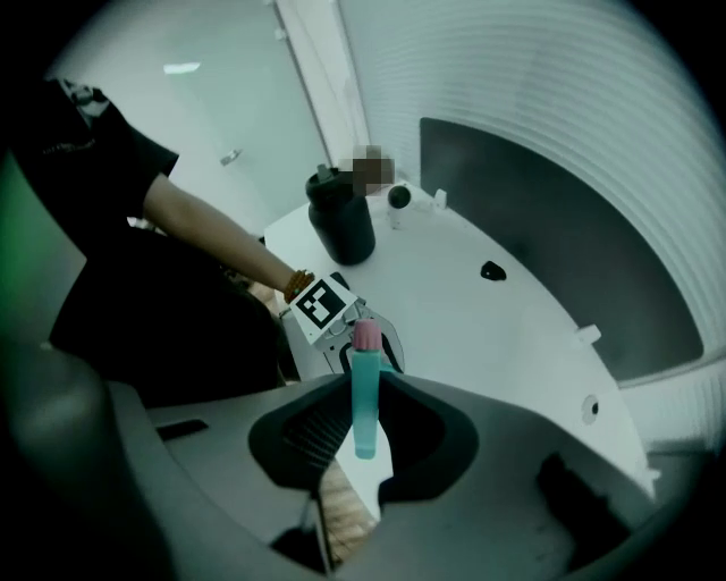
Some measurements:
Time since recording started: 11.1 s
Input: In this picture, how far from the camera is the tall black jug at pixel (340, 221)? Answer in a sentence.
Output: The tall black jug at pixel (340, 221) sits 12.9 in from the camera.
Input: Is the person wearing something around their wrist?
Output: Yes, the person has a beaded bracelet on their wrist.
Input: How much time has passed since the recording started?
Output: 11.1 seconds have passed since the recording started.
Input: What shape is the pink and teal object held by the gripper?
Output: Long and narrow, like a tube
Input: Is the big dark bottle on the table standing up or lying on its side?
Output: The big dark bottle is standing upright.
Input: Find the real distance, not the image one, between the tall black jug at pixel (340, 221) and the spot at (298, 254). Answer in a sentence.
Output: The spot at (298, 254) lies at a distance from the tall black jug at pixel (340, 221) of about 9.9 in.
